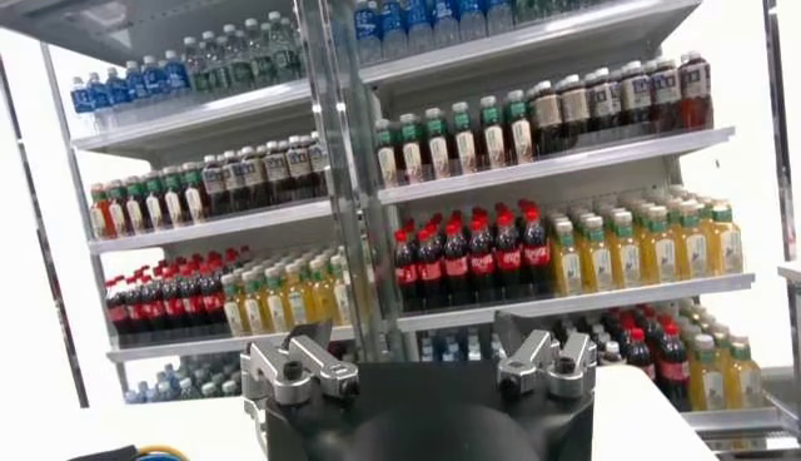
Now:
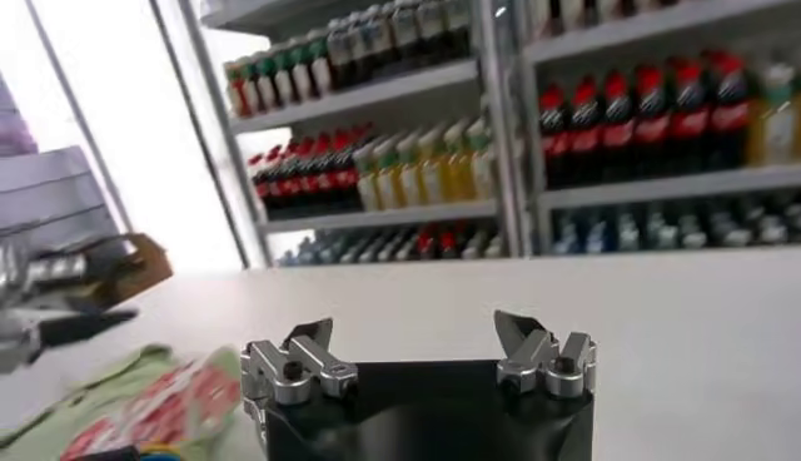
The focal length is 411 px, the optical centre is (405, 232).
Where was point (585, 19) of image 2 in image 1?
[423, 173]
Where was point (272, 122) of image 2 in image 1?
[139, 243]
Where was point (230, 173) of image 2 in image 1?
[86, 293]
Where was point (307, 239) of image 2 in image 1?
[168, 367]
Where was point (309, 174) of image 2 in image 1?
[173, 297]
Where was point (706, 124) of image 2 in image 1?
[521, 260]
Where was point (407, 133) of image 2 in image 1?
[275, 260]
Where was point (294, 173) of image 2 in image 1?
[157, 295]
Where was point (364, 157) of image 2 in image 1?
[232, 281]
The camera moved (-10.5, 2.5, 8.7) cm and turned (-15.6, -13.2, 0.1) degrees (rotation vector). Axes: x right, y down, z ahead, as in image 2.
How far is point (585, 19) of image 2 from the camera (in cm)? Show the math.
Match in image 1: (423, 173)
Lens distortion: small
With the camera's turn undone = (423, 173) rotated by (15.6, 13.2, -0.1) degrees = (527, 45)
Parallax in x = 527 - 585 = -58 px
Pixels from centre = 527 - 405 = 122 px
Depth = (focal length · move right - pixels from centre · move ahead) / parallax = (411 · (-10.5) - 122 · 8.7) / (-58) = (-4315.5 - 1061.4) / (-58) = -5376.9 / (-58) = 92.7 cm
